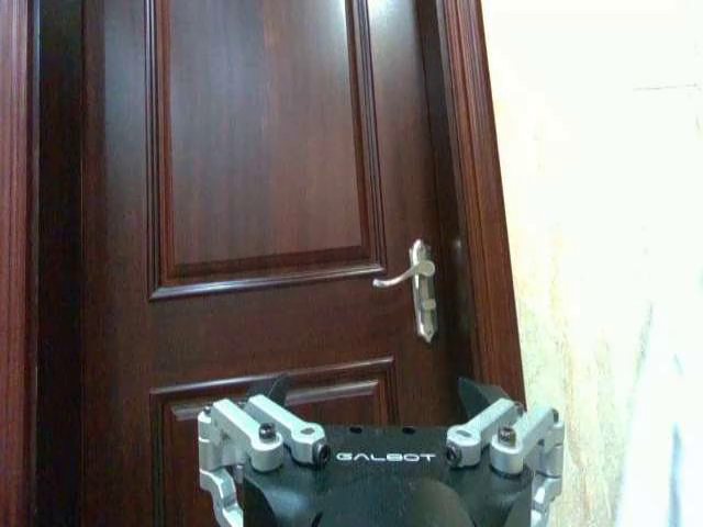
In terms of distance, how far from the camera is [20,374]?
527 millimetres

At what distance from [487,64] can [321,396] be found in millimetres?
540

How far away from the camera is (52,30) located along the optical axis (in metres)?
0.622

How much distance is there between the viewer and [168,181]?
2.236 feet

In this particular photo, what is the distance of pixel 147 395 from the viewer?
0.633 m

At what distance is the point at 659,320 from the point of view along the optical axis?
0.617 m

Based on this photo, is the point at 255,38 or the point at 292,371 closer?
the point at 292,371

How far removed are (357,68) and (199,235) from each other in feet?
1.320

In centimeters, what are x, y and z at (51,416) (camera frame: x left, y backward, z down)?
(47.4, -55.6, 17.4)

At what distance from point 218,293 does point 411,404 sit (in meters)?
0.393

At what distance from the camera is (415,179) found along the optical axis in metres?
0.713

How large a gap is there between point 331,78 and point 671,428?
2.551 ft

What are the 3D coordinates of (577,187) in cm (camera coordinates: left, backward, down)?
(-39.6, -63.0, -10.8)

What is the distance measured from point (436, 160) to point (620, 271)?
1.165ft

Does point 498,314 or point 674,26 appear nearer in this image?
point 498,314

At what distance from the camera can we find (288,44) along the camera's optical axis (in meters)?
0.733

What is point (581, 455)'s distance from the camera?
0.584 meters

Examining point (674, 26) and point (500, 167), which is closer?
point (500, 167)

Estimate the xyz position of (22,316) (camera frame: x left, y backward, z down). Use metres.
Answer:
(0.500, -0.537, 0.055)

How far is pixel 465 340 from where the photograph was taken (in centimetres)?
62.1

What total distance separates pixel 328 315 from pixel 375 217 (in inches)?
6.64
